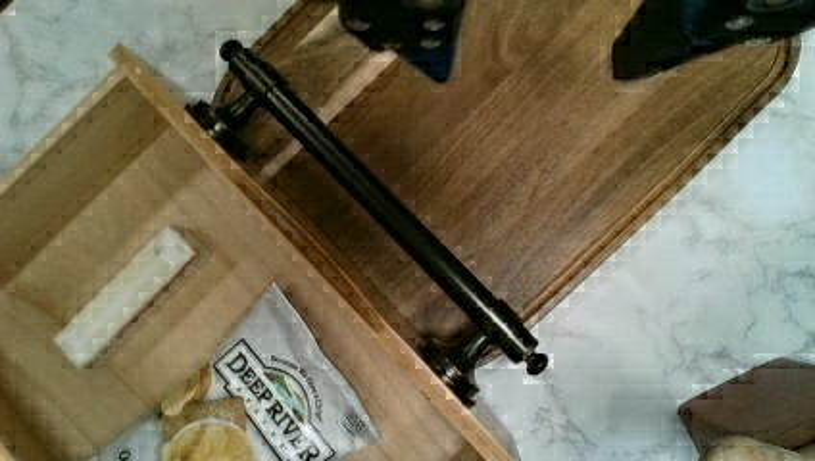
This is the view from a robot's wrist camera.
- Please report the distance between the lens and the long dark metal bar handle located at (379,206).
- 384 millimetres.
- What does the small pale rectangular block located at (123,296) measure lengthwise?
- 118 millimetres.
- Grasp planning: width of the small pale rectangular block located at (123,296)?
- 29 millimetres.
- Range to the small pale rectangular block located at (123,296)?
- 417 millimetres.
